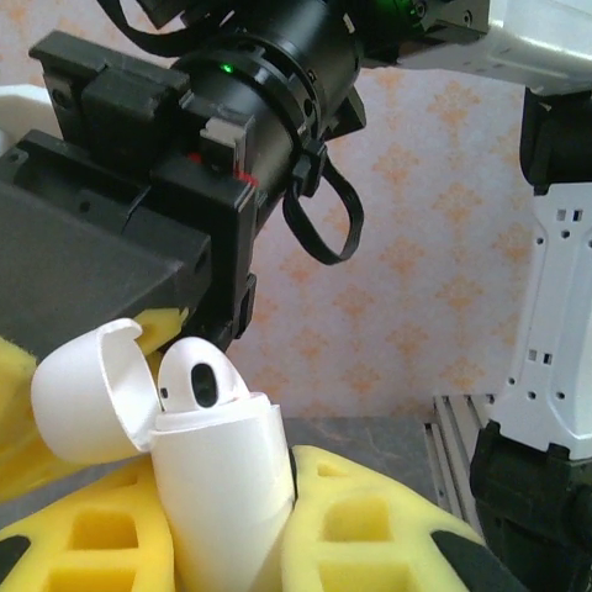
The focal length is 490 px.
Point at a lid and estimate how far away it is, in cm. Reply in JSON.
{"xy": [95, 401], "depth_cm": 6.8}
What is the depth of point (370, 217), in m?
0.665
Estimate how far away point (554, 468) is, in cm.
34.1
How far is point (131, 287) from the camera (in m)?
0.098
